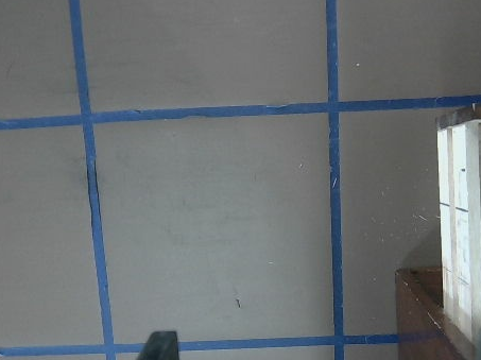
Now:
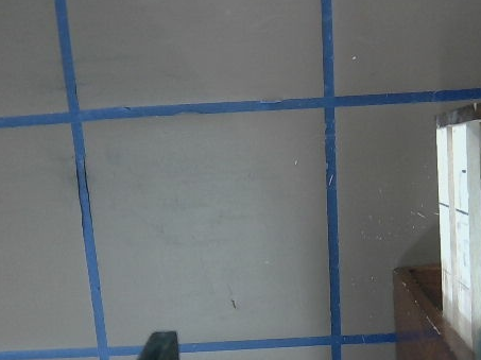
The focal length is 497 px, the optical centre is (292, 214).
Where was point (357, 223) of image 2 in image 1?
[360, 225]
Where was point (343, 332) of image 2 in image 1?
[346, 333]
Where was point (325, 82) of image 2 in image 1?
[329, 87]
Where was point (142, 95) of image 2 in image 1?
[152, 98]
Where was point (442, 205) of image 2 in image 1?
[442, 205]
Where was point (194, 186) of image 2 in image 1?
[201, 187]
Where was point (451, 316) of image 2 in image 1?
[452, 312]
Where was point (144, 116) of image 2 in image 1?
[154, 118]
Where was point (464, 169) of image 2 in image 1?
[463, 168]
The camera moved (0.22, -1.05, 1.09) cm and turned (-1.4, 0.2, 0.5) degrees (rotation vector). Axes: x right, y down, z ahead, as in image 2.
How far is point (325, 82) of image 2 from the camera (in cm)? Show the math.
Match in image 1: (329, 87)
Lens distortion: small
Corrected for the turn = (329, 87) rotated by (1.4, -0.2, -0.5) degrees = (326, 74)
Disparity in y = 74 - 82 = -8 px, too small to triangulate
Estimated depth ≈ 46.2 cm
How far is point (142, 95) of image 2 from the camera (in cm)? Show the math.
Match in image 1: (152, 98)
Lens distortion: small
Corrected for the turn = (152, 98) rotated by (1.4, -0.2, -0.5) degrees = (148, 86)
Disparity in y = 86 - 95 = -9 px, too small to triangulate
Estimated depth ≈ 46.3 cm
